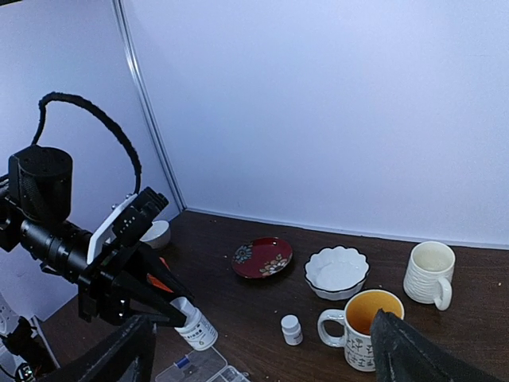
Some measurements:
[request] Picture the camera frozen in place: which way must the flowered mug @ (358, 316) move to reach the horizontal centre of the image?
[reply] Left.
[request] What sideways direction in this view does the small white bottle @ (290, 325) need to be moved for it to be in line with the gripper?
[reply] Left.
